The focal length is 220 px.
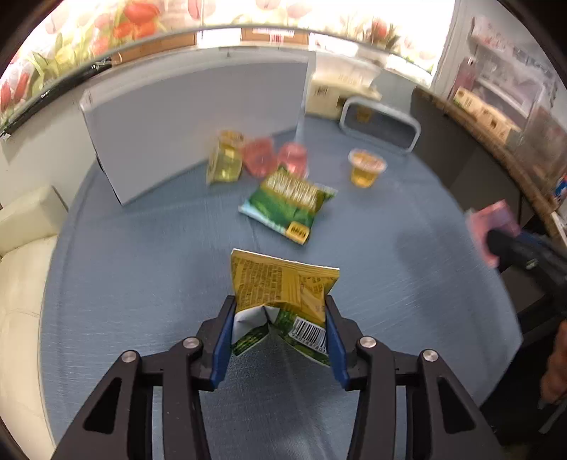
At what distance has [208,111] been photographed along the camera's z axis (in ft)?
0.639

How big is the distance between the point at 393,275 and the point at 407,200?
0.125 m

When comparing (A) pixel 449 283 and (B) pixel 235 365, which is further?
(A) pixel 449 283

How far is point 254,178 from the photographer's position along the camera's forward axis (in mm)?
232

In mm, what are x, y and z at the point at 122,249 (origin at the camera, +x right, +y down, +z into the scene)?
(-146, 5, 162)

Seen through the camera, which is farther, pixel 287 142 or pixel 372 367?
pixel 287 142

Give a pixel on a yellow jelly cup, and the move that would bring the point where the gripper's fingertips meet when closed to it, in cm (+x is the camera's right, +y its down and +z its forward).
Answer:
(366,168), offset (9.7, -12.0, 8.8)

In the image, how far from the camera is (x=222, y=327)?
3.52 inches

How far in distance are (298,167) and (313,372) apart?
0.200 metres

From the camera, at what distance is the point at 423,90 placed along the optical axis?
0.443 meters

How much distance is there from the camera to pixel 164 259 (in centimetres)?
16.4

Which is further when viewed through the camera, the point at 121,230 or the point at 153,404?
the point at 121,230

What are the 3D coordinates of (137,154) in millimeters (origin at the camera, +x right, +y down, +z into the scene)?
(-141, -90, 168)

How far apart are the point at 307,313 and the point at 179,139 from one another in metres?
0.212

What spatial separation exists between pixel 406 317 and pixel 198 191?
0.763 ft

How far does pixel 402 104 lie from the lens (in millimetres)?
530

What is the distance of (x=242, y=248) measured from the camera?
0.178 metres

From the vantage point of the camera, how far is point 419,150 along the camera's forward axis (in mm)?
714
